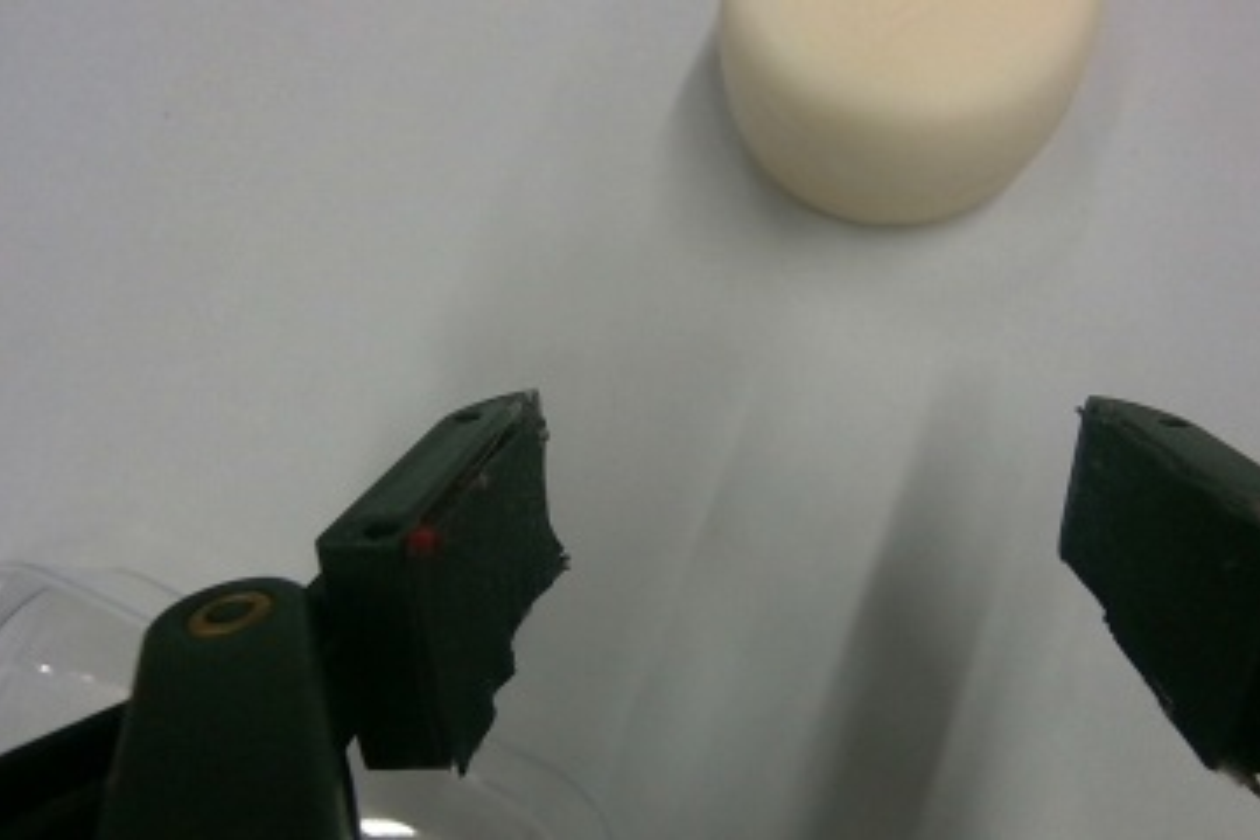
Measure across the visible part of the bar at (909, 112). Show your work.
True size ≈ 5.6 cm
Edges: (733, 112), (1062, 112)
Size in the image = 1062 - 733 = 329 px
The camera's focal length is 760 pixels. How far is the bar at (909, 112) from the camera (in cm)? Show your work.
Distance from the camera = focal length * true size / size in the image = 760 * 5.6 / 329 = 12.9 cm
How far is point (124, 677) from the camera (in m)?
0.144
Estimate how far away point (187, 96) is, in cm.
17.9
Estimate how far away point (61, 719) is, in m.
0.143
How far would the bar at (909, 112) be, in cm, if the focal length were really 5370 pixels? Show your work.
Distance from the camera = focal length * true size / size in the image = 5370 * 5.6 / 329 = 91.4 cm
